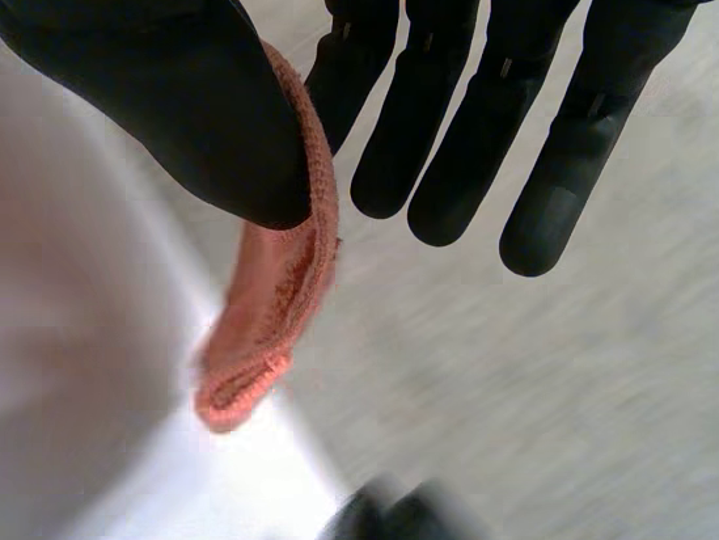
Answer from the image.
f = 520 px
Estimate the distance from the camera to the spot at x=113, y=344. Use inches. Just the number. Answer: 16.2
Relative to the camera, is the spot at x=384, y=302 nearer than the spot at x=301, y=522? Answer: No.
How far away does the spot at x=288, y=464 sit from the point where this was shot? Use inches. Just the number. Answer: 21.3
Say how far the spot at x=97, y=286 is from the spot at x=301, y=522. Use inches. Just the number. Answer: 11.3
